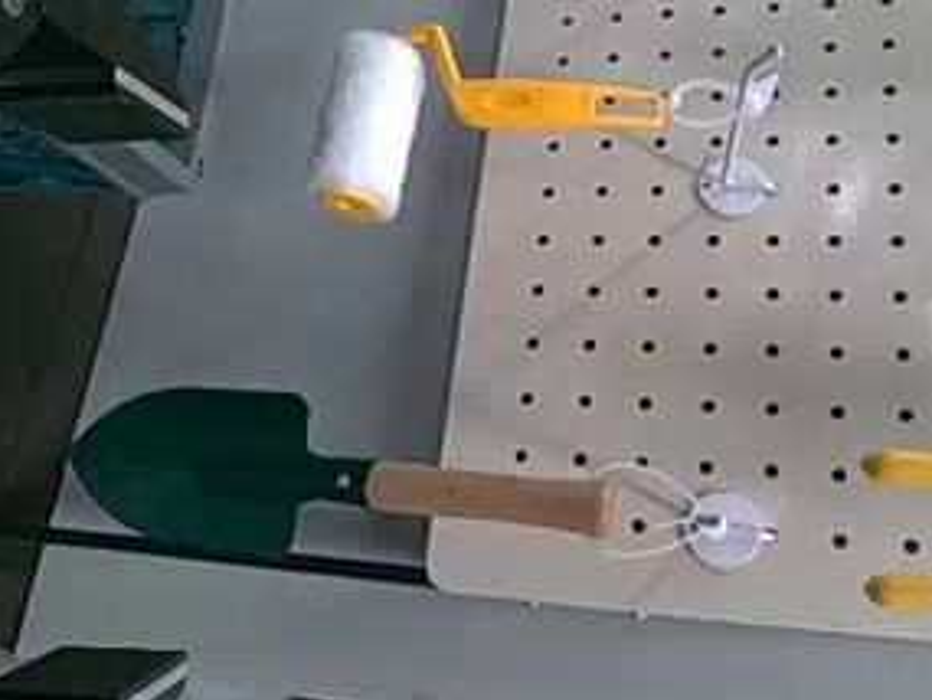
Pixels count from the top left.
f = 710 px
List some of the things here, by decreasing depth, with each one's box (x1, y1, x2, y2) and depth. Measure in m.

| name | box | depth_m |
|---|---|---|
| yellow paint roller | [307, 23, 667, 222] | 0.309 |
| green garden trowel | [72, 389, 621, 559] | 0.261 |

